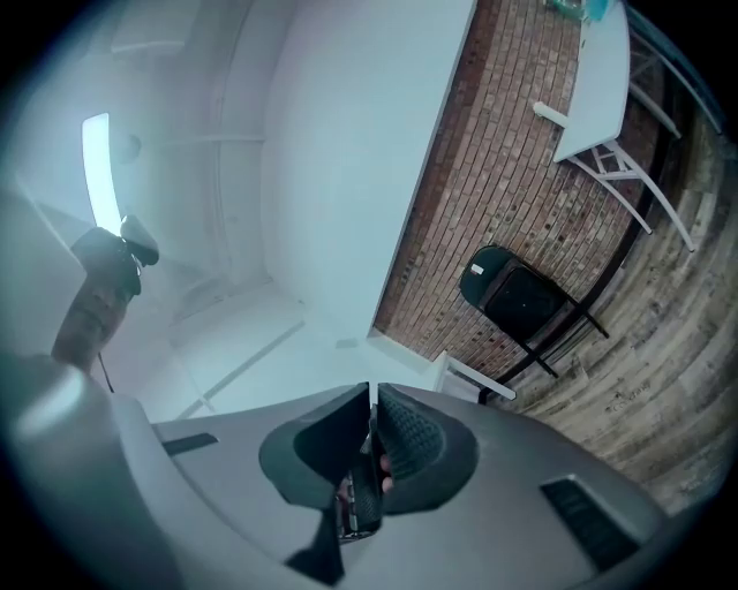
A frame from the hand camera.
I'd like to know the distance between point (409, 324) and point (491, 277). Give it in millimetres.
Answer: 807 millimetres
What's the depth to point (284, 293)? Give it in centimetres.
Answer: 205.5 centimetres
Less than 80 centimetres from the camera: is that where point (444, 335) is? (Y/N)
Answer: N
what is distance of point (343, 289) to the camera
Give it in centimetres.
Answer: 156.4 centimetres
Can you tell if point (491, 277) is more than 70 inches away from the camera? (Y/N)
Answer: N
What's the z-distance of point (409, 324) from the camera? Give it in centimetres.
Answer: 155.0 centimetres
